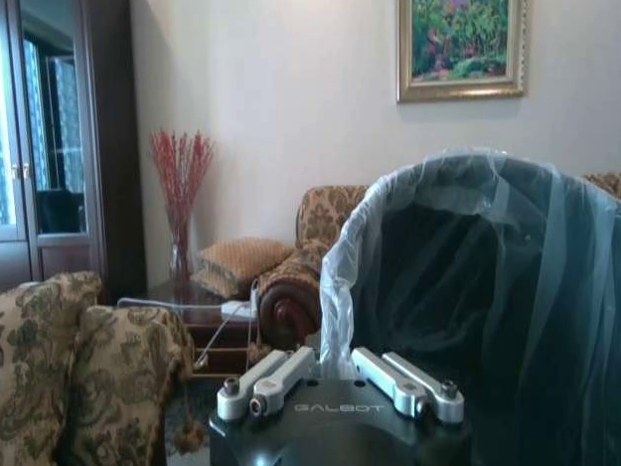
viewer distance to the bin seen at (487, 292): 0.27 metres
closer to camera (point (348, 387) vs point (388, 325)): point (348, 387)
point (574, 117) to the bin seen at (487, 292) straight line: 2.57 metres
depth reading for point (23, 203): 1.96 metres
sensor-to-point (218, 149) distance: 2.30 metres
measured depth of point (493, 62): 2.17 metres
